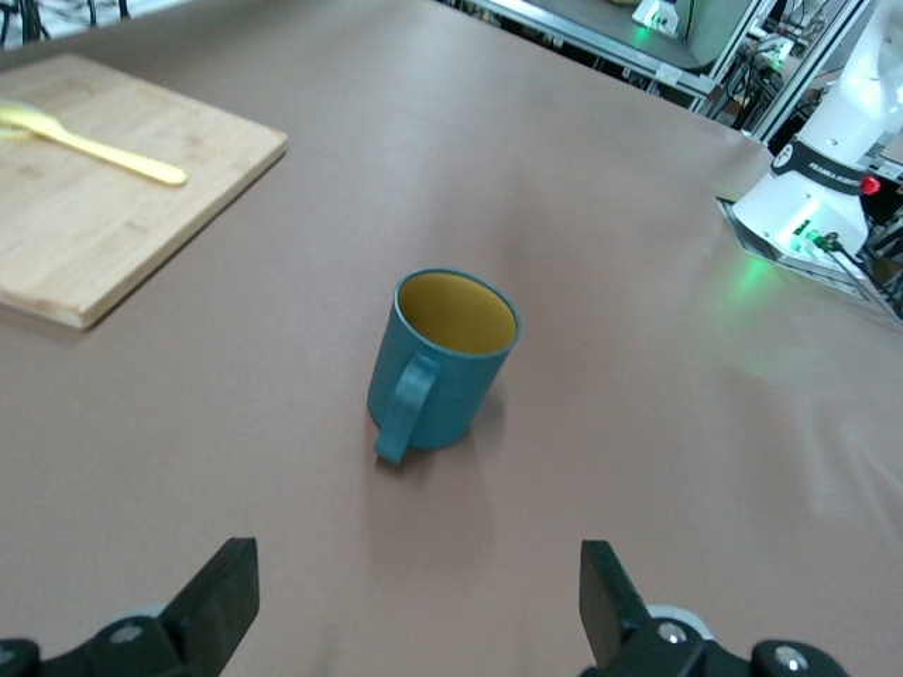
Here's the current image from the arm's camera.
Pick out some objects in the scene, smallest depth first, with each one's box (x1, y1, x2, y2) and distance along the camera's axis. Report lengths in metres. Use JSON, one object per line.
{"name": "teal mug", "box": [368, 269, 521, 464], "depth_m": 0.384}
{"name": "wooden cutting board", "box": [0, 55, 286, 329], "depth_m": 0.389}
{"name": "yellow spoon", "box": [0, 100, 186, 186], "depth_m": 0.463}

